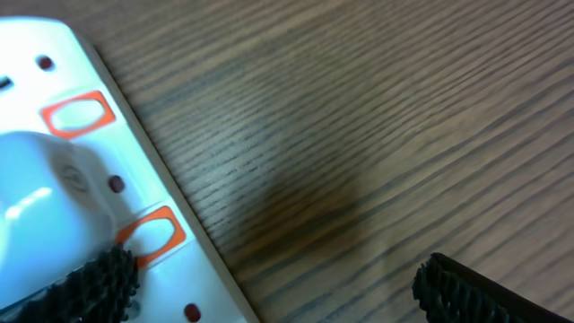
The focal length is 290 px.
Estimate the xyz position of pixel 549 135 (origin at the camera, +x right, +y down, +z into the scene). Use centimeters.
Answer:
(13.2, -1.3, 14.4)

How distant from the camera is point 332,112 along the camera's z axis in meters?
0.138

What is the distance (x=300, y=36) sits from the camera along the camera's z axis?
141 millimetres

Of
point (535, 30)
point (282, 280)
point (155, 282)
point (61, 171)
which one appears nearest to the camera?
point (61, 171)

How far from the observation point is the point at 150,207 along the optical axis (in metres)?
0.108

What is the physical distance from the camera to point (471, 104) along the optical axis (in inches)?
5.63

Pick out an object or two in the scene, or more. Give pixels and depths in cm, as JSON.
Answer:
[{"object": "orange-red switch", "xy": [149, 234], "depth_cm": 10.5}, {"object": "socket", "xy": [194, 278], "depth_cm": 10.6}]

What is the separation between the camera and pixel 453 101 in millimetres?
143

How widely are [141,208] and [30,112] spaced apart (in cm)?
5.3

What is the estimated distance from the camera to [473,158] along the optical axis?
0.458ft

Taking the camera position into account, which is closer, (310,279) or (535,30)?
(310,279)

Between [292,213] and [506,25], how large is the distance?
0.147 metres

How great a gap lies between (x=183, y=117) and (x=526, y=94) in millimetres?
170

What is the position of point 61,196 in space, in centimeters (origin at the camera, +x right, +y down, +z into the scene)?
(-5.9, 0.9, 7.7)

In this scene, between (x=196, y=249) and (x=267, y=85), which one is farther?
(x=267, y=85)

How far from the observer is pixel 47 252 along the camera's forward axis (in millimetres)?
75

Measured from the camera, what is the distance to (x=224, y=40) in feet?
0.455

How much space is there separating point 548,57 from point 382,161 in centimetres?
10.5
